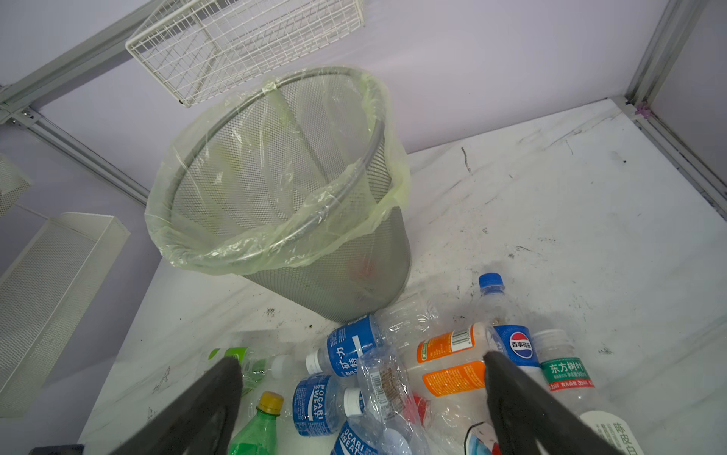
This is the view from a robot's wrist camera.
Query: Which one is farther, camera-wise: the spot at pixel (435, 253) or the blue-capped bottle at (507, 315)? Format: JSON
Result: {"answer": "spot at pixel (435, 253)"}
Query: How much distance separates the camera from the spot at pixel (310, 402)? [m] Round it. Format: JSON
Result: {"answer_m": 0.33}
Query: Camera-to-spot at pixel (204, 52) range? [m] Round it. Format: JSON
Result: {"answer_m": 0.43}
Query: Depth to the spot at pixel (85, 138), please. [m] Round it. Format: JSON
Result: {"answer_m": 0.60}
